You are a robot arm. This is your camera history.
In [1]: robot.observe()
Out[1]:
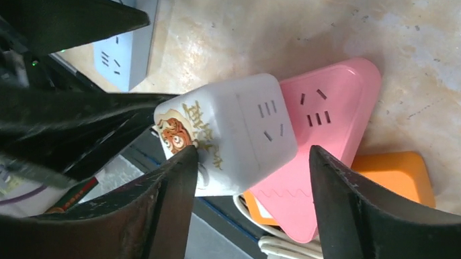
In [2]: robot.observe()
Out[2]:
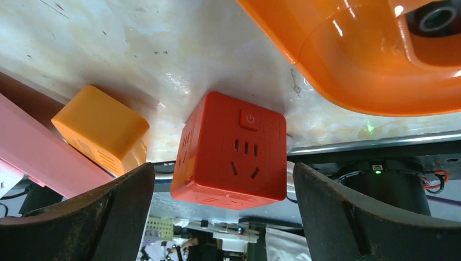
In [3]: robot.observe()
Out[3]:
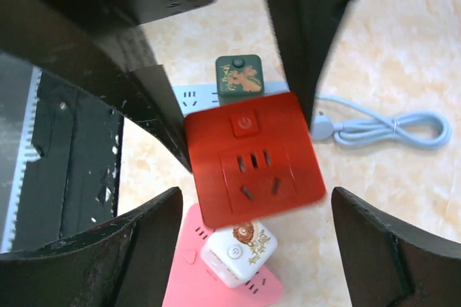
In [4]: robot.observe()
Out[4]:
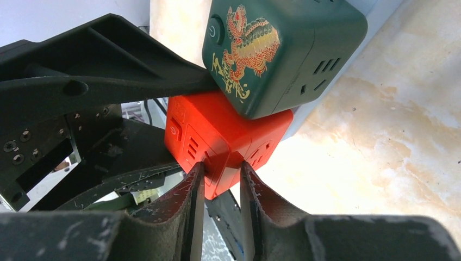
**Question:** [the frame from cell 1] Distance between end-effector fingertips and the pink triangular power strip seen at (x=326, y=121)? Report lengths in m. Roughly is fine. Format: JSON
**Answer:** {"value_m": 0.05}

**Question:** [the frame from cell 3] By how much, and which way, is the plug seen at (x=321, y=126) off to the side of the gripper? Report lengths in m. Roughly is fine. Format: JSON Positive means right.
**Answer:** {"right_m": 0.08}

